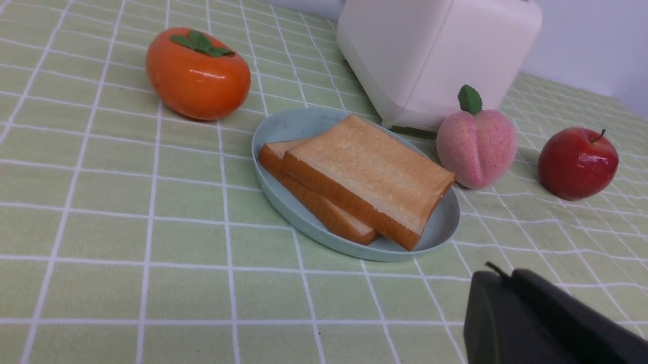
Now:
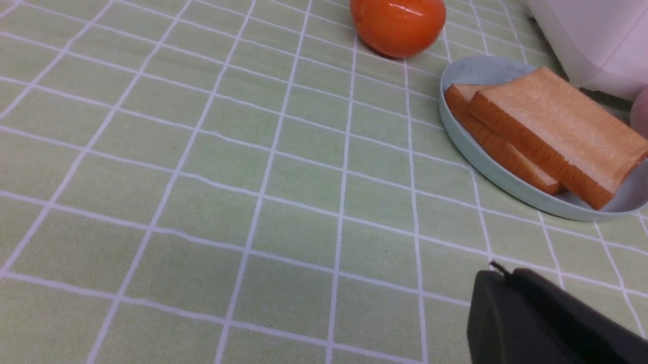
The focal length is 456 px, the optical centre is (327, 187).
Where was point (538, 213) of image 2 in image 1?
[361, 262]
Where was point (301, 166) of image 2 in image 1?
[90, 270]
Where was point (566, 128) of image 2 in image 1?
[374, 175]
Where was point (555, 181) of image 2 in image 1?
[370, 229]
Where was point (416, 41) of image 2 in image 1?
[223, 103]
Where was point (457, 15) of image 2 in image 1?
[274, 66]
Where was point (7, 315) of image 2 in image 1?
out of view
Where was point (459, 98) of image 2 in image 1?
[274, 158]
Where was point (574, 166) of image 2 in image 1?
[383, 213]
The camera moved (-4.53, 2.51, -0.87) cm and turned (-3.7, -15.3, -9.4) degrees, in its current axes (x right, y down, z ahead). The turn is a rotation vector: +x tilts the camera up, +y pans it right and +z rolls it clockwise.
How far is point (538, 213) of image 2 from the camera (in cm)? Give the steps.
Same point in image 1: (361, 262)
Lens distortion: small
Without the rotation = (361, 262) rotated by (3.7, 15.3, 9.4) degrees = (476, 250)
Parallax in x = 476 - 538 = -62 px
Pixels from centre = 476 - 327 = 149 px
Depth = (focal length * move right - pixels from centre * move ahead) / parallax = (456 * (-4.53) - 149 * (-0.87)) / (-62) = (-2065.68 - (-129.63)) / (-62) = -1936.05 / (-62) = 31.2 cm
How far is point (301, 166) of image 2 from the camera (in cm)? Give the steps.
Same point in image 1: (90, 270)
Lens distortion: small
Without the rotation = (90, 270) rotated by (3.7, 15.3, 9.4) degrees = (223, 207)
Parallax in x = 223 - 301 = -78 px
Pixels from centre = 223 - 327 = -104 px
Depth = (focal length * move right - pixels from centre * move ahead) / parallax = (456 * (-4.53) - (-104) * (-0.87)) / (-78) = (-2065.68 - 90.48) / (-78) = -2156.16 / (-78) = 27.6 cm
